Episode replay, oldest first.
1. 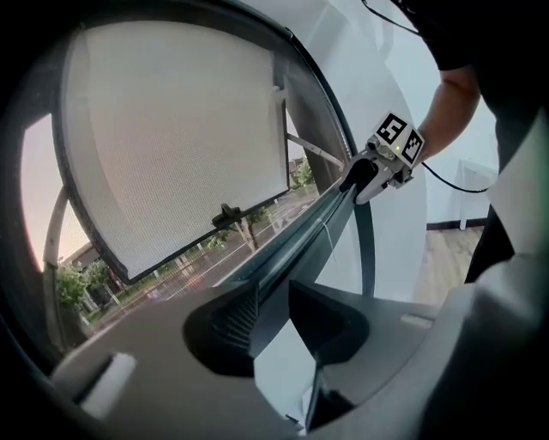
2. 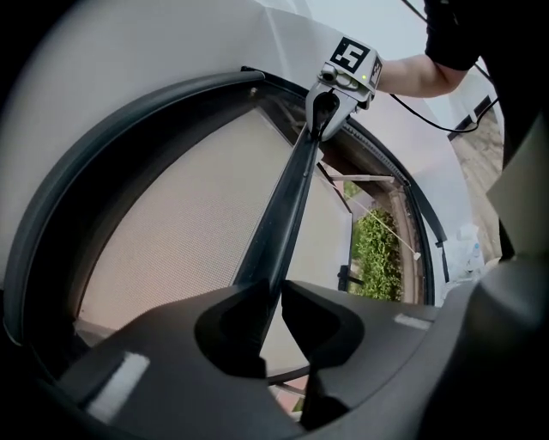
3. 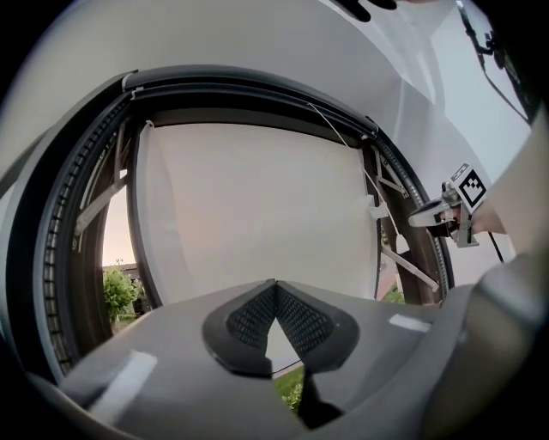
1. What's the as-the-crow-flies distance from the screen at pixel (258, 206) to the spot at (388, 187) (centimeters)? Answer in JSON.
{"value_cm": 55.0}
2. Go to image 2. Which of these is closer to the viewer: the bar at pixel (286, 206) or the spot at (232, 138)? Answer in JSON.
{"value": "bar at pixel (286, 206)"}
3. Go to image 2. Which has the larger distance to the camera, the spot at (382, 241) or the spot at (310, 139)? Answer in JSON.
{"value": "spot at (382, 241)"}
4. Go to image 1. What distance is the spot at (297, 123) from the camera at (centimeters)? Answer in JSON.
{"value_cm": 54.7}
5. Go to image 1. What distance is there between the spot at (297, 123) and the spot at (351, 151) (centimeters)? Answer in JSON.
{"value_cm": 29.0}
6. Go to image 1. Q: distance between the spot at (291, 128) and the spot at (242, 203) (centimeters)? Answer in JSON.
{"value_cm": 44.9}
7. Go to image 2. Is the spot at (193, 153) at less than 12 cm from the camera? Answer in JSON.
{"value": false}
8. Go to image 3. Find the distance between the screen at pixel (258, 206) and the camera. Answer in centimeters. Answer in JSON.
{"value_cm": 31.2}
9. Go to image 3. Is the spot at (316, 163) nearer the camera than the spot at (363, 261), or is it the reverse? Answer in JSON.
{"value": "spot at (316, 163)"}
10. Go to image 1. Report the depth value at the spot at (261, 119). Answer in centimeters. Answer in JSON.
{"value_cm": 47.6}
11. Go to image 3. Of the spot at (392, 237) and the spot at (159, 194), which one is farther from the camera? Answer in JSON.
{"value": "spot at (392, 237)"}
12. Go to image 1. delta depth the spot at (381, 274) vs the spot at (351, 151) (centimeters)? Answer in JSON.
{"value_cm": 15.7}
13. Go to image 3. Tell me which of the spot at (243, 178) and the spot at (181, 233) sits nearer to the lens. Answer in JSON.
{"value": "spot at (181, 233)"}
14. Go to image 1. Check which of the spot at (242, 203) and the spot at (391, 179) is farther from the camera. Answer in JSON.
{"value": "spot at (242, 203)"}
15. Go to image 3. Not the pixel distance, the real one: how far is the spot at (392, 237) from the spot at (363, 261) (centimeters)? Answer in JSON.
{"value_cm": 18.0}
